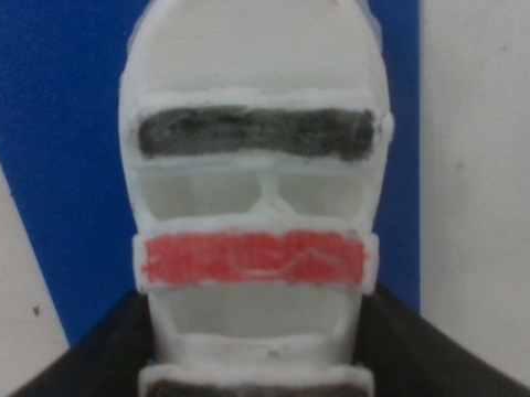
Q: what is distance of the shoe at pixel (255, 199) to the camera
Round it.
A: 9 centimetres
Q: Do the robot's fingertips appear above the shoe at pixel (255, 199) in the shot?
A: no
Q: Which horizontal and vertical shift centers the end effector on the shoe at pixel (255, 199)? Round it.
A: 0 centimetres to the left / 4 centimetres up
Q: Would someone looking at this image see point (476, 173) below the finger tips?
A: no
